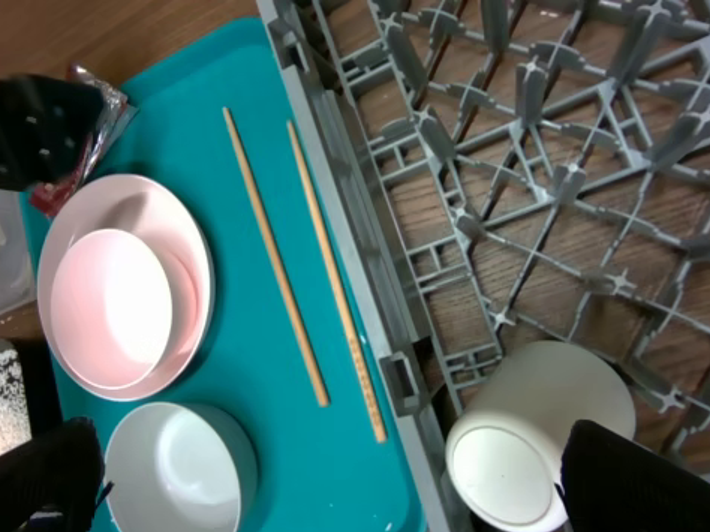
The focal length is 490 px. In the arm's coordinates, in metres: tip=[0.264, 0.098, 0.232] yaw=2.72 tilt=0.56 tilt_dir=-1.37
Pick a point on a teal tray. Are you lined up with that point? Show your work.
Teal tray: at (336, 487)
Where the gripper would land: (455, 327)
Error right in the image ≈ -0.082 m
Error up in the image ≈ -0.119 m
Image right, in the arm's axes = (cos(yaw), sin(yaw)) = (cos(2.72), sin(2.72)) = (-0.912, 0.409)
Image up, in the arm's axes = (-sin(yaw), cos(yaw)) = (-0.409, -0.912)
Move = error right · image right + error up · image up = -0.082 · (-0.912, 0.409) + (-0.119) · (-0.409, -0.912) = (0.123, 0.075) m
New position = tip + move = (0.264, 0.098) + (0.123, 0.075) = (0.387, 0.173) m
Distance to move = √(0.123² + 0.075²) = 0.144 m
Lined up (within 0.02 m)? 0.144 ≥ 0.02, so no
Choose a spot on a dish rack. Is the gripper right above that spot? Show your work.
Dish rack: at (532, 89)
Where the gripper would land: (455, 327)
Error right in the image ≈ 0.043 m
Error up in the image ≈ 0.124 m
Image right, in the arm's axes = (cos(yaw), sin(yaw)) = (cos(2.72), sin(2.72)) = (-0.912, 0.409)
Image up, in the arm's axes = (-sin(yaw), cos(yaw)) = (-0.409, -0.912)
Move = error right · image right + error up · image up = 0.043 · (-0.912, 0.409) + 0.124 · (-0.409, -0.912) = (-0.090, -0.096) m
New position = tip + move = (0.264, 0.098) + (-0.090, -0.096) = (0.174, 0.002) m
Distance to move = √((-0.090)² + (-0.096)²) = 0.132 m
Lined up (within 0.02 m)? 0.132 ≥ 0.02, so no
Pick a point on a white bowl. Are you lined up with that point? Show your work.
White bowl: at (181, 465)
Where the gripper would land: (455, 327)
Error right in the image ≈ -0.216 m
Error up in the image ≈ -0.122 m
Image right, in the arm's axes = (cos(yaw), sin(yaw)) = (cos(2.72), sin(2.72)) = (-0.912, 0.409)
Image up, in the arm's axes = (-sin(yaw), cos(yaw)) = (-0.409, -0.912)
Move = error right · image right + error up · image up = -0.216 · (-0.912, 0.409) + (-0.122) · (-0.409, -0.912) = (0.247, 0.023) m
New position = tip + move = (0.264, 0.098) + (0.247, 0.023) = (0.511, 0.121) m
Distance to move = √(0.247² + 0.023²) = 0.248 m
Lined up (within 0.02 m)? 0.248 ≥ 0.02, so no
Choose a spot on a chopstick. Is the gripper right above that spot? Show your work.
Chopstick: at (229, 120)
Where the gripper would land: (455, 327)
Error right in the image ≈ -0.174 m
Error up in the image ≈ 0.154 m
Image right, in the arm's axes = (cos(yaw), sin(yaw)) = (cos(2.72), sin(2.72)) = (-0.912, 0.409)
Image up, in the arm's axes = (-sin(yaw), cos(yaw)) = (-0.409, -0.912)
Move = error right · image right + error up · image up = -0.174 · (-0.912, 0.409) + 0.154 · (-0.409, -0.912) = (0.096, -0.212) m
New position = tip + move = (0.264, 0.098) + (0.096, -0.212) = (0.360, -0.114) m
Distance to move = √(0.096² + (-0.212)²) = 0.233 m
Lined up (within 0.02 m)? 0.233 ≥ 0.02, so no
